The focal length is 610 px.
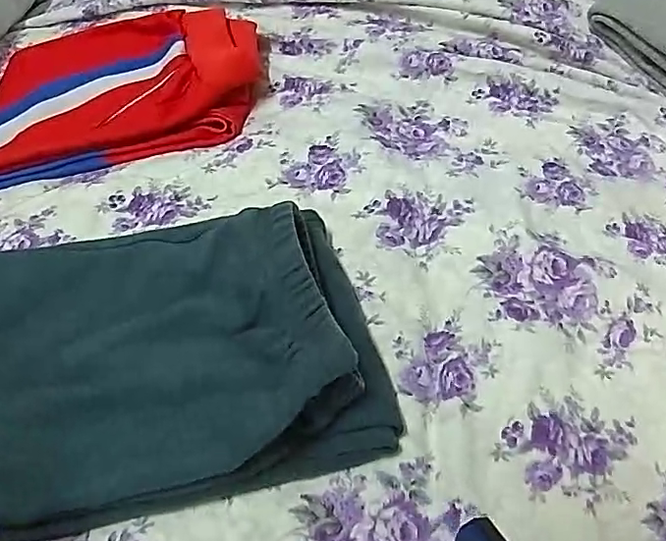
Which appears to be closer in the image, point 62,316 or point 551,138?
point 62,316

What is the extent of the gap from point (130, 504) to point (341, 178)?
0.232 meters

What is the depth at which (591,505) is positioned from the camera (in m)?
0.232

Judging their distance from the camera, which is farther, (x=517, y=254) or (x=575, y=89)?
(x=575, y=89)

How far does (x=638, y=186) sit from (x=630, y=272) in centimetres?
9.3

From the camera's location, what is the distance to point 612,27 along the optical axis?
467 mm

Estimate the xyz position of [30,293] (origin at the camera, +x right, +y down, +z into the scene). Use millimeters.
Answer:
(-158, 9, 291)

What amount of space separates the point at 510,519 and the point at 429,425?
5.6 centimetres

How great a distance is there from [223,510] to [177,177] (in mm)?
230

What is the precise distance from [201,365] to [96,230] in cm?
14.2

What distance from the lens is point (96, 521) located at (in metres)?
0.224

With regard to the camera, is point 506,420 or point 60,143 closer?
point 506,420

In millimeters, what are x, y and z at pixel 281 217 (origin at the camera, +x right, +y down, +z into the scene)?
(-26, -27, 312)

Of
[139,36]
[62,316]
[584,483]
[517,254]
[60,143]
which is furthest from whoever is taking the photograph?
[139,36]

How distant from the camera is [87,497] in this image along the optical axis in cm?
22.2

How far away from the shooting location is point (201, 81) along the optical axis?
1.389 ft

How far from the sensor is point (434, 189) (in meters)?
0.369

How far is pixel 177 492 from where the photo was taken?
22.8 cm

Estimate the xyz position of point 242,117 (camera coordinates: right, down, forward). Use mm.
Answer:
(-63, -113, 431)

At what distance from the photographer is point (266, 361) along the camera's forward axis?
0.871 feet

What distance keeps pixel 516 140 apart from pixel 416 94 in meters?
0.083

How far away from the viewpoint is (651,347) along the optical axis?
0.290 metres

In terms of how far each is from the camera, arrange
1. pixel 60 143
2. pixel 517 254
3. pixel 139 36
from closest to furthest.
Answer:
pixel 517 254, pixel 60 143, pixel 139 36
